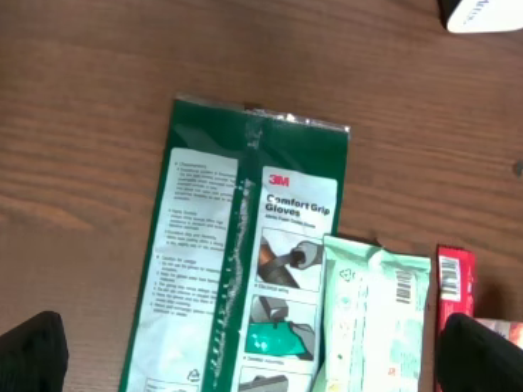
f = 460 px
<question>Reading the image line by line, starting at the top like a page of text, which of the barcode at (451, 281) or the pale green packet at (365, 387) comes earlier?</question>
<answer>the barcode</answer>
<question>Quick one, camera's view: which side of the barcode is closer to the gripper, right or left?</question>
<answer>left</answer>
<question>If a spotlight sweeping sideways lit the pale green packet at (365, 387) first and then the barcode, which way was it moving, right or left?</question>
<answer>right</answer>
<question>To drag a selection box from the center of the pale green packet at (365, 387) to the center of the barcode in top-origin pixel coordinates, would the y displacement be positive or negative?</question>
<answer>negative</answer>
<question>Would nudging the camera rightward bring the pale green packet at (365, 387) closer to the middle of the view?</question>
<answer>yes</answer>
